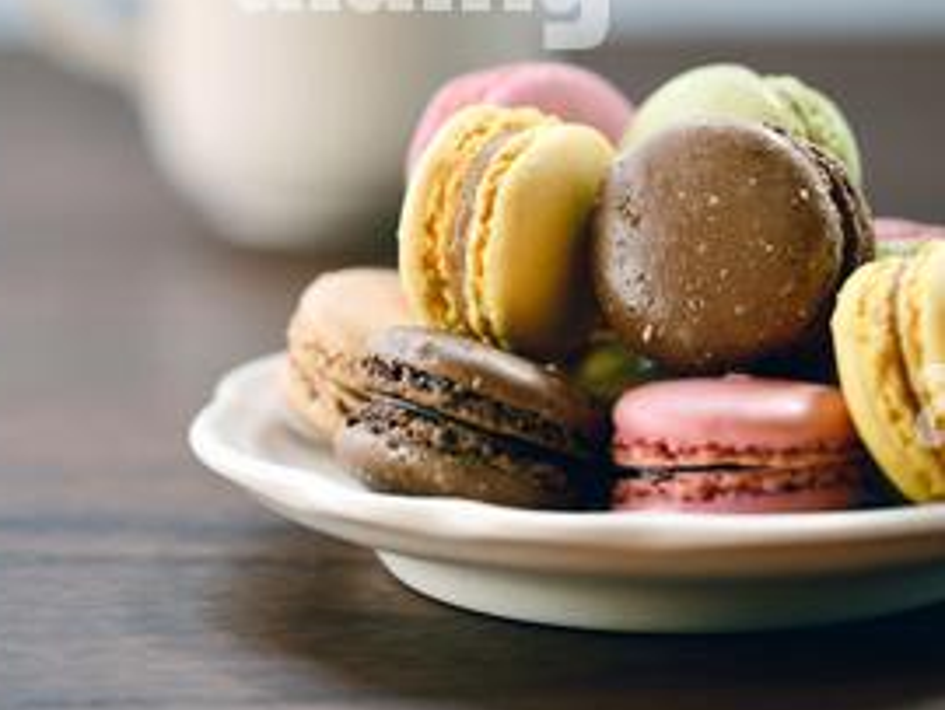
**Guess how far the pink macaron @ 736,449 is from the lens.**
~69.7 centimeters

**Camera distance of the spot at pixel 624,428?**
~71.1 centimeters

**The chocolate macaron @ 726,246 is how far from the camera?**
~71.1 centimeters

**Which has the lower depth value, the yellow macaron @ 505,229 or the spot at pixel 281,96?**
the yellow macaron @ 505,229

